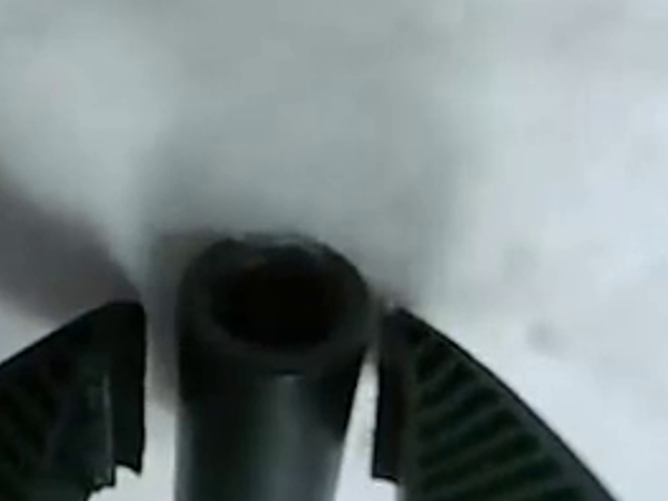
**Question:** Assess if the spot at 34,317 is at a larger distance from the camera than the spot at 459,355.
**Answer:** Yes

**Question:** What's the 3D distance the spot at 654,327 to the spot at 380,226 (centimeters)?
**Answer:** Somewhere around 3.7 centimetres.

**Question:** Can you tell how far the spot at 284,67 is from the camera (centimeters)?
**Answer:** It's 11.9 centimetres away.

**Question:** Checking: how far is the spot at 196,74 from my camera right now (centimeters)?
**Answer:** The depth is 11.9 centimetres.

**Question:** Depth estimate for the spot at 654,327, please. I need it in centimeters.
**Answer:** The camera is 14.6 centimetres from the spot at 654,327.

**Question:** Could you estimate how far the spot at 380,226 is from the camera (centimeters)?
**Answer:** About 13.4 centimetres from the camera.

